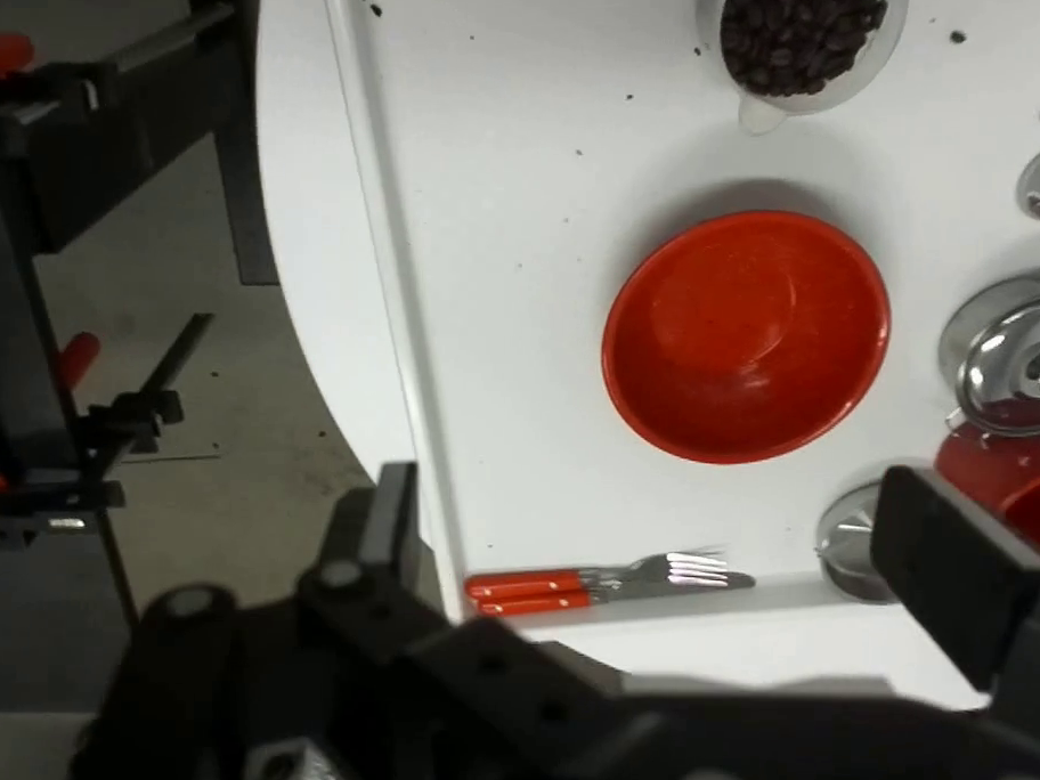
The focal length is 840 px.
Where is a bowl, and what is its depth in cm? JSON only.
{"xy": [746, 330], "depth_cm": 53.7}
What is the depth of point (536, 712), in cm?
8.6
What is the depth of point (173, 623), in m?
0.104
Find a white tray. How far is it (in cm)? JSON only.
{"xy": [554, 147], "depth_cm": 48.6}
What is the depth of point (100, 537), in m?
0.517
